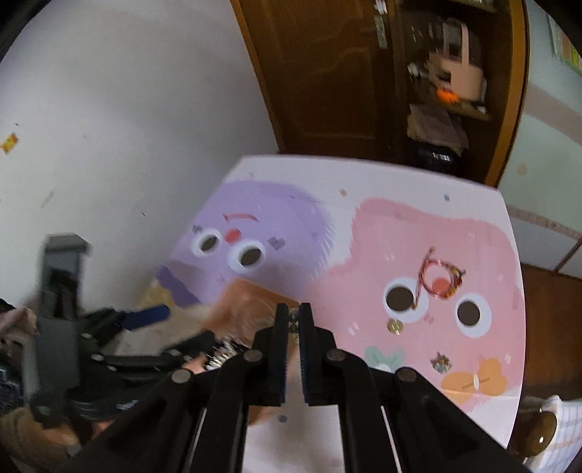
### Estimate the extra distance from the camera to the surface at 463,192 compared with the surface at 227,398. Spell it out.
Three hundred twenty-six millimetres

### Please compute the straight-line distance between the surface at 402,425 and the surface at 362,170. Spell it out.
Four hundred eighty-nine millimetres

### Depth of the surface at 402,425 from the viewer? Spell it out.
Forty-eight millimetres

### How far from the camera would you say the surface at 291,206 is? Spell it out.
Four hundred forty-eight millimetres

### What is the depth value of the surface at 362,170? Spell it out.
Four hundred seventy-six millimetres

